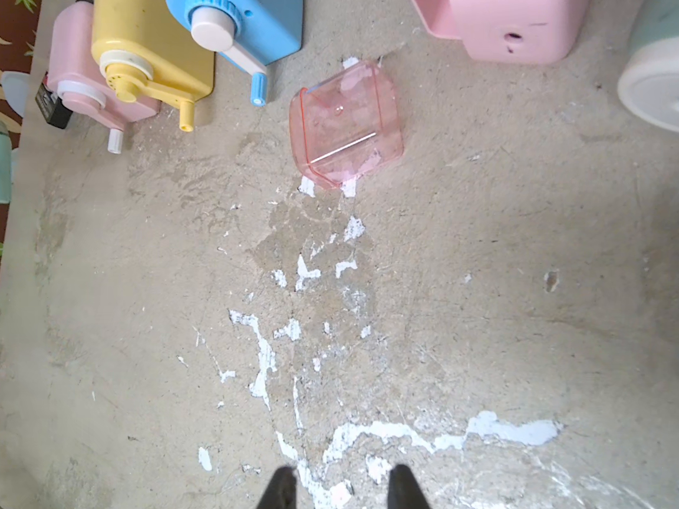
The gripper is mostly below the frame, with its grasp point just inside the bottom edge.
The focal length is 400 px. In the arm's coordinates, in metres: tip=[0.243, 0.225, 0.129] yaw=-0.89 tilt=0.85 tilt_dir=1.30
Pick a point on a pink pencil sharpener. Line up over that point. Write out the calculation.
Pink pencil sharpener: at (75, 80)
Going straight down, the gripper lands at: (474, 417)
Gap right in the picture ≈ -0.285 m
Gap up in the picture ≈ 0.227 m
Picture right, in the arm's axes = (cos(yaw), sin(yaw)) = (cos(-0.89), sin(-0.89)) = (0.629, -0.777)
Picture up, in the arm's axes = (-sin(yaw), cos(yaw)) = (0.777, 0.629)
Move = gap right × picture right + gap up × picture up = -0.285 × (0.629, -0.777) + 0.227 × (0.777, 0.629) = (-0.003, 0.364) m
Target = tip + move = (0.243, 0.225) + (-0.003, 0.364) = (0.240, 0.589) m
Distance to move = √((-0.003)² + 0.364²) = 0.364 m
Lined up before the move (within 0.02 m)? 0.364 ≥ 0.02, so no
